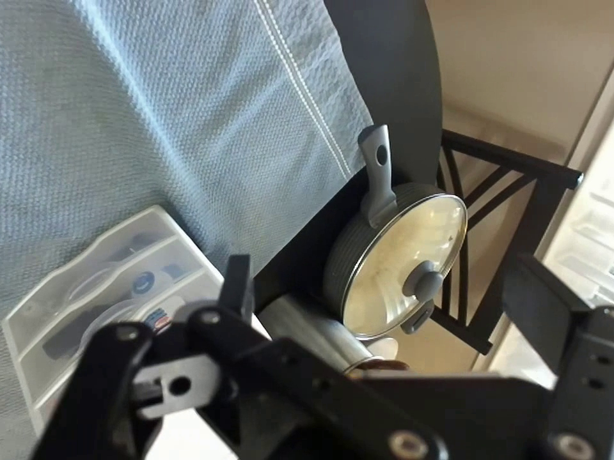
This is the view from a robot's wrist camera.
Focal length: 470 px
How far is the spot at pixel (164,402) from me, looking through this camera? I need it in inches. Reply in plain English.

Seen from the camera, the spot at pixel (164,402) lies at a depth of 4 inches.

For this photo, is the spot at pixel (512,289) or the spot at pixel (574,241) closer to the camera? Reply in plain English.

Of the two, the spot at pixel (512,289) and the spot at pixel (574,241), the one nearest the camera is the spot at pixel (512,289).

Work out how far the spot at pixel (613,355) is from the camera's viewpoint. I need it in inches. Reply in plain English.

The estimated depth of the spot at pixel (613,355) from the camera is 4 inches.

